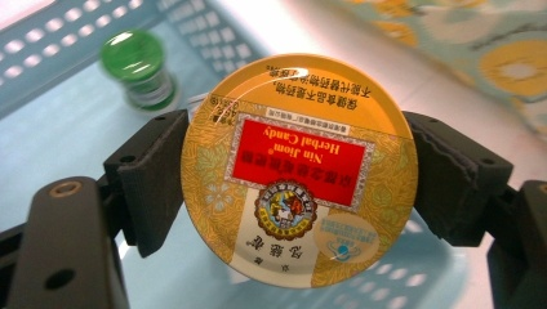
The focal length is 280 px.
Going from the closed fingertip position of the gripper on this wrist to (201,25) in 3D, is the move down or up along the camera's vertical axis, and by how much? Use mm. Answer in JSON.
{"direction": "up", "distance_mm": 84}

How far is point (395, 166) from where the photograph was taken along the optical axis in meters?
0.072

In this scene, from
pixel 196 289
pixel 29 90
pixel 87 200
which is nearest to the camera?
pixel 87 200

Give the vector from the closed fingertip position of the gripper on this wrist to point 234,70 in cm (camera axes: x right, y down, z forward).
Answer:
(-3.2, -5.4, 8.7)

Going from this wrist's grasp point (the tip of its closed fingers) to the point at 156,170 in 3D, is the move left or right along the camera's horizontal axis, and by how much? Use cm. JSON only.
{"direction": "left", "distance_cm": 3.5}

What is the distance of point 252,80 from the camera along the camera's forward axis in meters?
0.074

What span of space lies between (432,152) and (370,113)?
2.0 cm

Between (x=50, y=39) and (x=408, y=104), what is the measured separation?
28.6 centimetres

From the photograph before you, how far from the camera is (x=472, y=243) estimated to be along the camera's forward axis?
6.8 centimetres

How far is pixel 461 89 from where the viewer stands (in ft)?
0.804

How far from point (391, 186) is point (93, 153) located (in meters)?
0.216

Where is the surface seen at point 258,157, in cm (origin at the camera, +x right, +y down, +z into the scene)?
(-0.4, 0.1, 7.4)

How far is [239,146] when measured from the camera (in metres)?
0.074

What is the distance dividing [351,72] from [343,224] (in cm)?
4.0

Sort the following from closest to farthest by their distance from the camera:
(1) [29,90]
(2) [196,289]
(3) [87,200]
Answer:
(3) [87,200] < (2) [196,289] < (1) [29,90]

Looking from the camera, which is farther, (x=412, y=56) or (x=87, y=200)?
(x=412, y=56)

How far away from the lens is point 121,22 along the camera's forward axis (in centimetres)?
23.1

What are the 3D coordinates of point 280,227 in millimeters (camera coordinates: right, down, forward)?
(2, 19, 75)

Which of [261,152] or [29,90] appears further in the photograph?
[29,90]

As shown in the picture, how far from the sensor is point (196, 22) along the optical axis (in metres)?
0.194

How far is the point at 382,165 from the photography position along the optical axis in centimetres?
7.2

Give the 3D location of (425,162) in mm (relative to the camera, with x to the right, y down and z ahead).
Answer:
(42, 2, 78)

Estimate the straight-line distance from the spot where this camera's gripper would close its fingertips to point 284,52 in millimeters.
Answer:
163

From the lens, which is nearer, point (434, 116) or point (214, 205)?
point (214, 205)

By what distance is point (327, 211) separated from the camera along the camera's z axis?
73 millimetres

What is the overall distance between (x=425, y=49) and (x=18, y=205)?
1.084 ft
